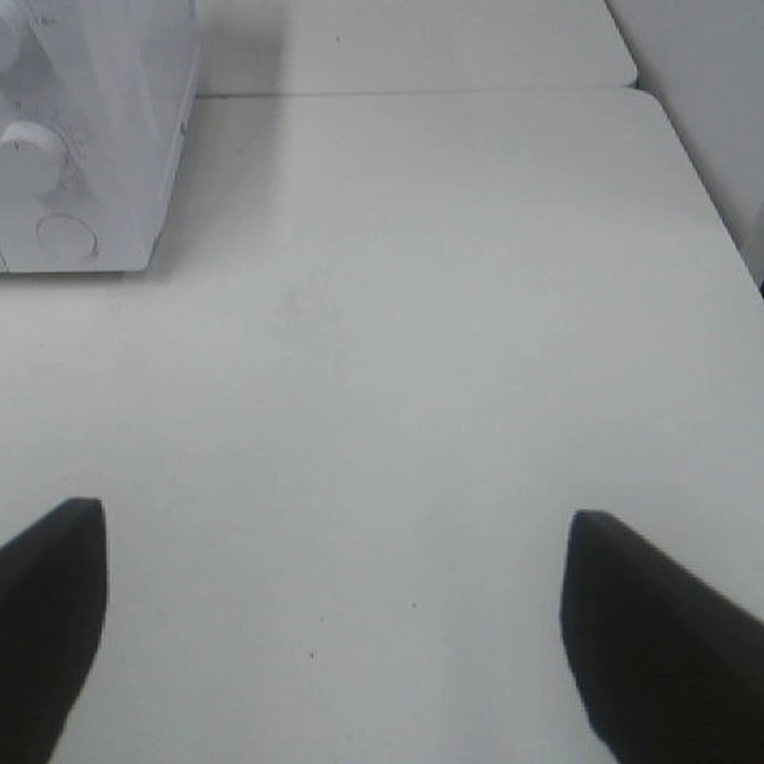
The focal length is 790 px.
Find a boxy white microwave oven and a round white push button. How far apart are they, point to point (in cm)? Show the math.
Boxy white microwave oven: pixel (10, 131), depth ≈ 44.4 cm
Round white push button: pixel (66, 237), depth ≈ 50.7 cm
Offset across the image ≈ 5.1 cm
Depth offset = 50.7 − 44.4 = 6.3 cm
Total distance = √(offset across the image² + depth offset²) = √(5.1² + 6.3²) = 8.1 cm
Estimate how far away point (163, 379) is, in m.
0.481
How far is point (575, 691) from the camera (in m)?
0.350
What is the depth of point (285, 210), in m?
0.587
